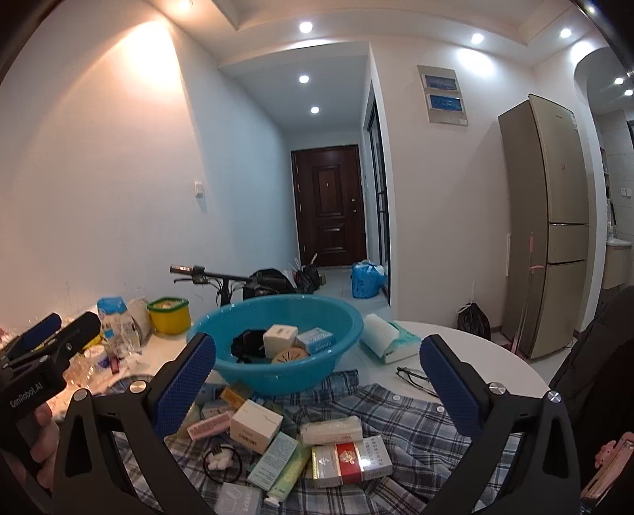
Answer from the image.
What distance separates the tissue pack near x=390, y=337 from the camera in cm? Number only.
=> 44.4
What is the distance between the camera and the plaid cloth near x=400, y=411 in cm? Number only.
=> 30.3
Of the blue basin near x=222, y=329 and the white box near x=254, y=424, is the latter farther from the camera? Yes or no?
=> no
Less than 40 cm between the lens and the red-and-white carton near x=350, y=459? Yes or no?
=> yes
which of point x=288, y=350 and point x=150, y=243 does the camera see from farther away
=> point x=150, y=243
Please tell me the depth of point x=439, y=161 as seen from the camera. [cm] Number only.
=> 139.4
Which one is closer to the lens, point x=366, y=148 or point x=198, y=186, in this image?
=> point x=198, y=186
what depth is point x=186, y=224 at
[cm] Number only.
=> 129.9
